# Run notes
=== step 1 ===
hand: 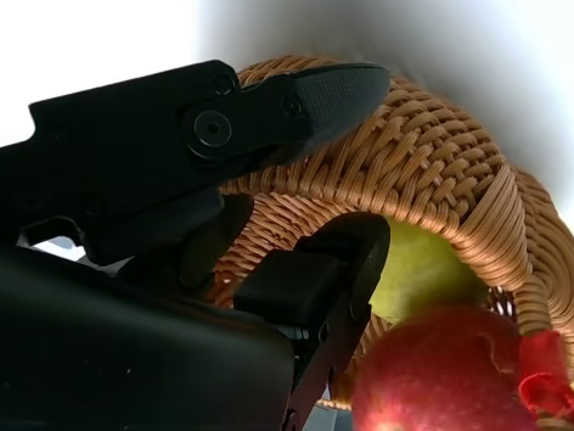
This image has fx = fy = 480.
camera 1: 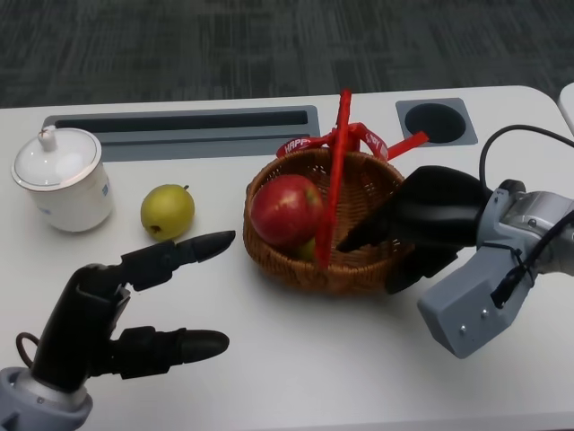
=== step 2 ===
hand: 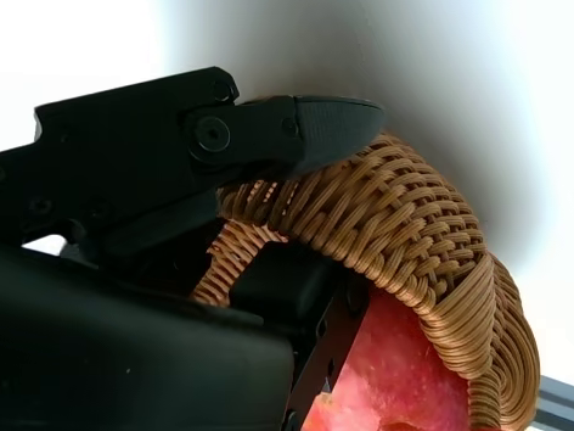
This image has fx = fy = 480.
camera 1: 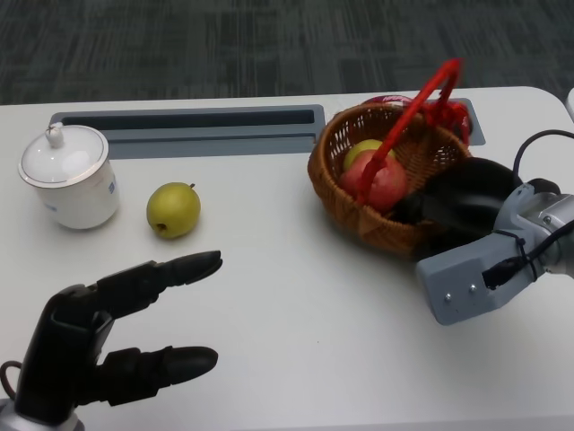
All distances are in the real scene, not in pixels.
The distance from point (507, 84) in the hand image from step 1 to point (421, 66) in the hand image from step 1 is 36 mm.
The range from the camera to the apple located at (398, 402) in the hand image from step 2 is 156 mm.
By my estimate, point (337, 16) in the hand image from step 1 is 186 mm from the camera.
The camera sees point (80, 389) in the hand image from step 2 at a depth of 65 mm.
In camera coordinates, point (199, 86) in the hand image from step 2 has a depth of 90 mm.
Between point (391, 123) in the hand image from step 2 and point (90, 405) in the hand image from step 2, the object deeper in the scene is point (391, 123) in the hand image from step 2.
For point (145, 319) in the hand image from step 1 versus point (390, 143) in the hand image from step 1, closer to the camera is point (145, 319) in the hand image from step 1.
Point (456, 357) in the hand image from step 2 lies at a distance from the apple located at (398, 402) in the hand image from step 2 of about 24 mm.
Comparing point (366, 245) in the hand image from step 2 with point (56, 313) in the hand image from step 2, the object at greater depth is point (366, 245) in the hand image from step 2.
